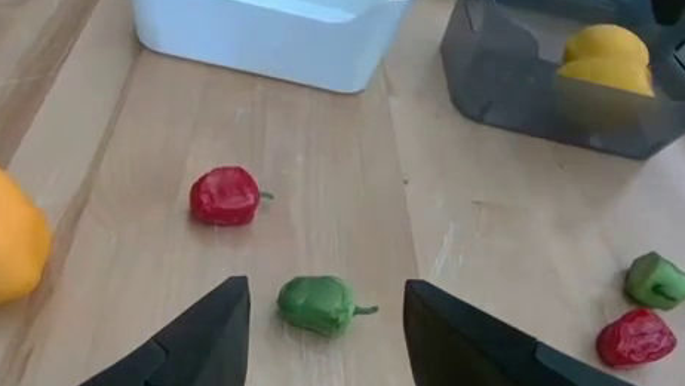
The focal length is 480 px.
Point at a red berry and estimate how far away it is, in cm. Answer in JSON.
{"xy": [226, 195], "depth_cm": 25.8}
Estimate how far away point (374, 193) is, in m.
0.308
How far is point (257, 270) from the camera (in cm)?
25.5
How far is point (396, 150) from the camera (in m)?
0.338
